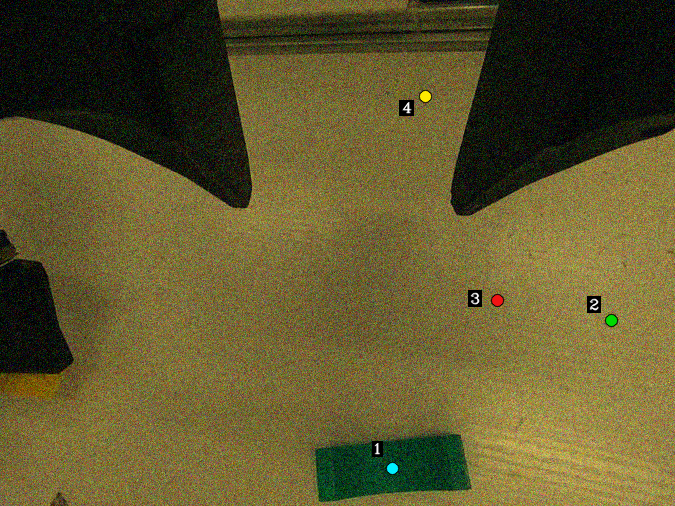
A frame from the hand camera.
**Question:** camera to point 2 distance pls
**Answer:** 9.0 inches

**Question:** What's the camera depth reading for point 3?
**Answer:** 9.8 inches

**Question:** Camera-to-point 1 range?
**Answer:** 8.2 inches

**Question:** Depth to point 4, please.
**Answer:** 12.7 inches

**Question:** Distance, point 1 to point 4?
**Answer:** 10.2 inches

